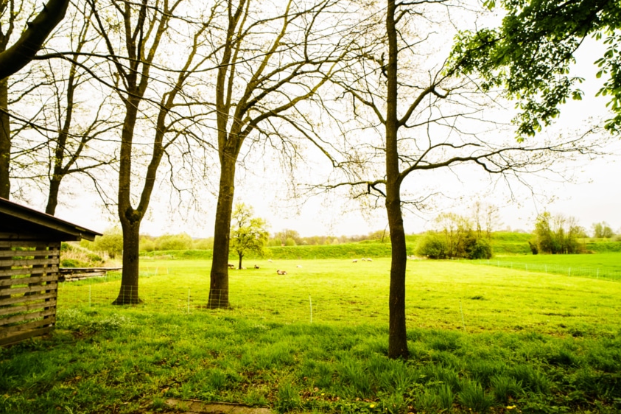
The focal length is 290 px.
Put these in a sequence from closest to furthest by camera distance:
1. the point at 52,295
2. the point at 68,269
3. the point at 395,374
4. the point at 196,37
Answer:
the point at 395,374
the point at 52,295
the point at 196,37
the point at 68,269

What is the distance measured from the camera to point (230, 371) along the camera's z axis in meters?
4.63

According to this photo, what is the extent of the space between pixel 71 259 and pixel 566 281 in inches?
1619

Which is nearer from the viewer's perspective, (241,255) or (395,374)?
(395,374)

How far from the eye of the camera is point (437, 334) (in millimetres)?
7060

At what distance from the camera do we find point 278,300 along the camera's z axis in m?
15.4

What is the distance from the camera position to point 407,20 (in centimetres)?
593

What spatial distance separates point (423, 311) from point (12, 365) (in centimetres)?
1296

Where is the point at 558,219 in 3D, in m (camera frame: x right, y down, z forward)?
(41.14, 2.15, 48.32)

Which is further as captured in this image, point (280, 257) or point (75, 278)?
point (280, 257)

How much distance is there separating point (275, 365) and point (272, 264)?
135 ft

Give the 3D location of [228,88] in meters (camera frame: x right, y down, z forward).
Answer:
(-3.09, -4.46, 10.93)

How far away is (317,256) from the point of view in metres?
64.3

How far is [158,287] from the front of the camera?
61.1 ft

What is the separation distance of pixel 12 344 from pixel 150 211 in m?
6.81

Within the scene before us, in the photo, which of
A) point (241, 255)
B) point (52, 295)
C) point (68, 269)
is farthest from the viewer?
point (241, 255)

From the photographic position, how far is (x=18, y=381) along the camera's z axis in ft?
13.9

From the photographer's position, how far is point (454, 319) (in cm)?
1122

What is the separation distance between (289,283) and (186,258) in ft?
145

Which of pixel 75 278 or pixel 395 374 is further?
pixel 75 278

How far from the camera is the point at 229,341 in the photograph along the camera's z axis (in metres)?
6.18

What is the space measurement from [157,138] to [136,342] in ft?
24.8

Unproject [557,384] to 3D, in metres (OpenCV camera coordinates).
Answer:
(3.46, 2.49, 4.11)
